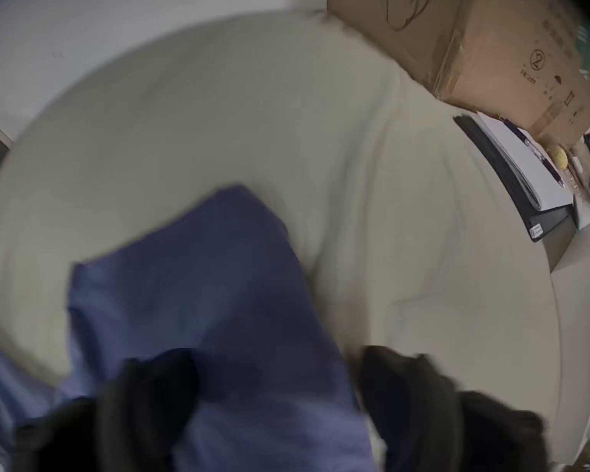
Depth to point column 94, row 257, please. Looks like 11.5 cm.
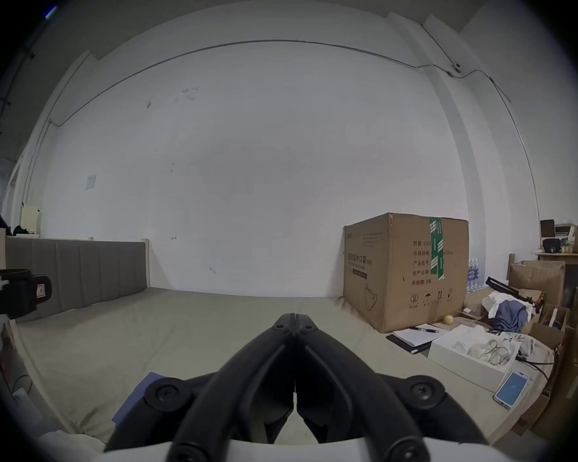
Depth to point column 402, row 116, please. Looks like 137.6 cm.
